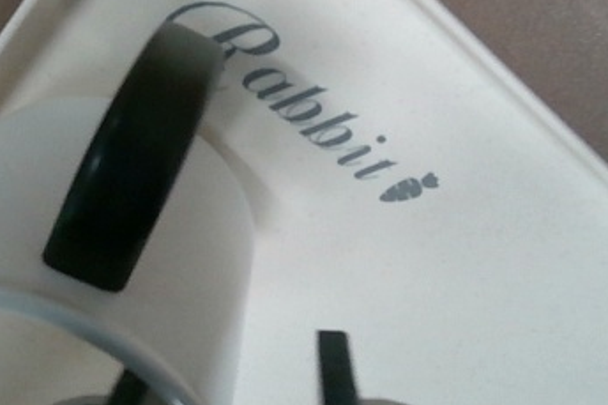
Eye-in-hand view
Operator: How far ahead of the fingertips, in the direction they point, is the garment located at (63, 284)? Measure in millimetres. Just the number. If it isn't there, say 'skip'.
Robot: skip
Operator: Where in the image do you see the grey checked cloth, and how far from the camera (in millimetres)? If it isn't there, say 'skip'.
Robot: skip
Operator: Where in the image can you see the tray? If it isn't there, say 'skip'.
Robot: (545, 287)
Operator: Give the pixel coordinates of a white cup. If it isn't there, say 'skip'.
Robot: (32, 216)
